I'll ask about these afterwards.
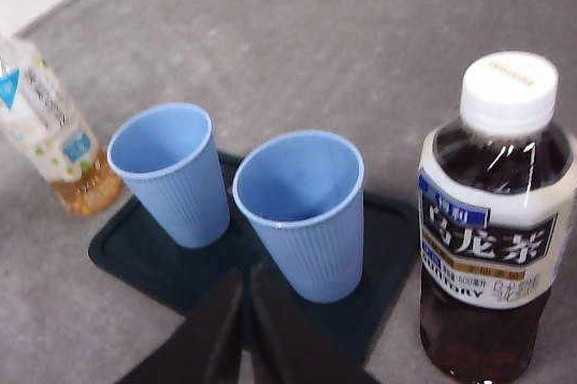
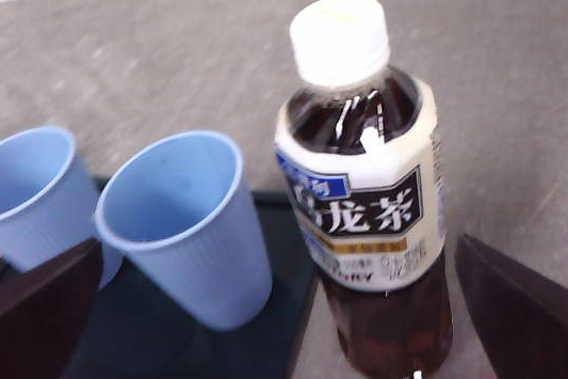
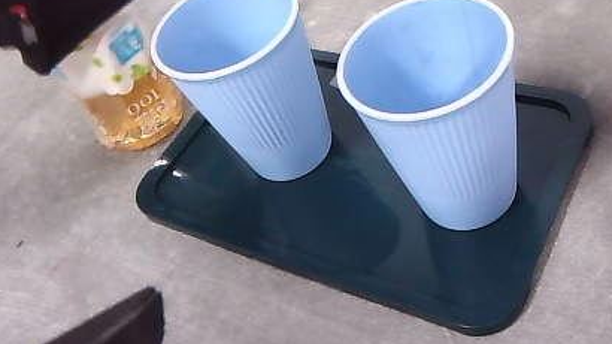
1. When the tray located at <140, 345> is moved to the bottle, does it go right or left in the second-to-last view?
Right.
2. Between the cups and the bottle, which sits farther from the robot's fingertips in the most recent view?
The bottle.
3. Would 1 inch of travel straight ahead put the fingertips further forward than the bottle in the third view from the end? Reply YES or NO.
NO.
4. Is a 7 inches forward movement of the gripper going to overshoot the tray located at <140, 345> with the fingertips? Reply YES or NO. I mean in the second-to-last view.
YES.
